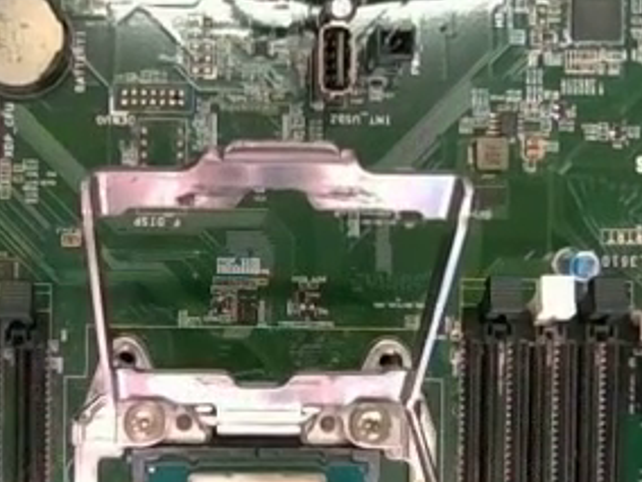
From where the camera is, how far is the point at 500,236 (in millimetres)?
198

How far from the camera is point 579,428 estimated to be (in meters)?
0.195

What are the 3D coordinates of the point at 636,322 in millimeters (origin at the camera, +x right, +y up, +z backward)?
(64, -17, -190)

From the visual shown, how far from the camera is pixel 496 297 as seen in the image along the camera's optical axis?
0.179m

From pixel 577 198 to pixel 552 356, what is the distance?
0.114 ft

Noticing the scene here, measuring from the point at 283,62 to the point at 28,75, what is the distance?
0.177 ft

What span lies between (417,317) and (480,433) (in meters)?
0.028

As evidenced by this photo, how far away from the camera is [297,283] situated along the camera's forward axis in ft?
0.631

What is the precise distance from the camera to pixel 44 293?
0.185 meters

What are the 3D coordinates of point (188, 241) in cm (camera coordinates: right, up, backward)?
(-2.8, 0.0, -18.9)

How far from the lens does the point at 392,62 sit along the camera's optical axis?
193 mm

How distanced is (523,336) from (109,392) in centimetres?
8.6

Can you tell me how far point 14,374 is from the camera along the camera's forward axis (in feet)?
0.592

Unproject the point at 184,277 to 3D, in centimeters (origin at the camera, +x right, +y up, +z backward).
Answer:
(-2.9, -0.8, -18.9)

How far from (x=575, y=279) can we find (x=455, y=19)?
6.1 cm

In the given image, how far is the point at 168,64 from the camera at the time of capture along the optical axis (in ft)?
0.625

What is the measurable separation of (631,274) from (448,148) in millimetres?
48

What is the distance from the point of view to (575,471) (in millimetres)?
194
